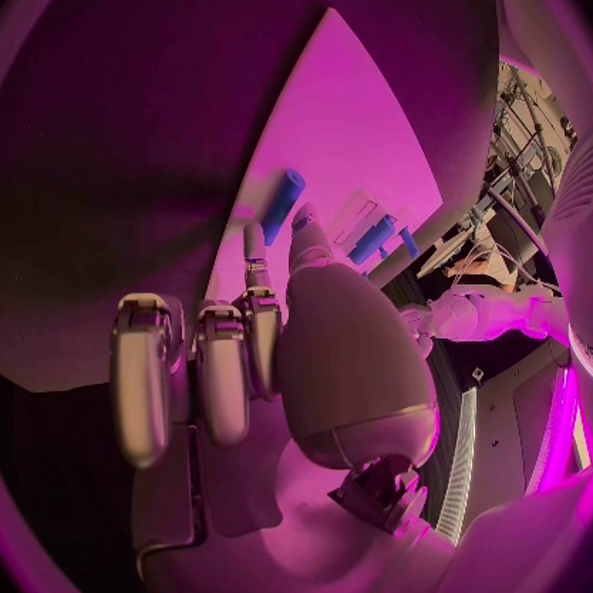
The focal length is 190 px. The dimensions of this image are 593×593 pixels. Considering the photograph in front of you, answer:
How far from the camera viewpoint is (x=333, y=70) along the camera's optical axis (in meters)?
0.072

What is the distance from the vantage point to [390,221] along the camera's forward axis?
0.193 m

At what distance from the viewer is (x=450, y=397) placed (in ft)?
6.180

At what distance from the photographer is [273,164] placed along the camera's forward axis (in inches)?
4.27

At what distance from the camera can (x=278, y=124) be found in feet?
0.290

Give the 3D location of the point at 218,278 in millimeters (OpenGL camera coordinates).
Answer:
(-78, 14, -180)

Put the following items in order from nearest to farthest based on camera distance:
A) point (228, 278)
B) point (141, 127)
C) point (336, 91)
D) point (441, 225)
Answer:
point (141, 127)
point (336, 91)
point (228, 278)
point (441, 225)

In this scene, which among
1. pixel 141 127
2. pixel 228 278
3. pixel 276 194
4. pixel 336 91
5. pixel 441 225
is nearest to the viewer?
pixel 141 127

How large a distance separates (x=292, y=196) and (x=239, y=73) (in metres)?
0.067

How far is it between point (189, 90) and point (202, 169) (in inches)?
1.56

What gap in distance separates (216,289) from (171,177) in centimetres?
11.7

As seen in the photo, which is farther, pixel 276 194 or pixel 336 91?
pixel 276 194

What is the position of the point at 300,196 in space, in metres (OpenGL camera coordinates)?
(0.004, 0.063, -0.142)

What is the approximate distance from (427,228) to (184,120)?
508 mm

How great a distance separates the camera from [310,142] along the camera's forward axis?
106 millimetres

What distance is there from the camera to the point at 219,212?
0.124 meters

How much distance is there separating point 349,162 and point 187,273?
0.161 meters

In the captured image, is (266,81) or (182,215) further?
(182,215)

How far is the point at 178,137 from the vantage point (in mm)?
72

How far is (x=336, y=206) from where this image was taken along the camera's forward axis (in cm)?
17.1

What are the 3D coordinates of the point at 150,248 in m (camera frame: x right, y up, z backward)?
(-0.111, 0.028, -0.117)

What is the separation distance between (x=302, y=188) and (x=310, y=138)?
2.7 cm

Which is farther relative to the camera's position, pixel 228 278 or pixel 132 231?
pixel 228 278
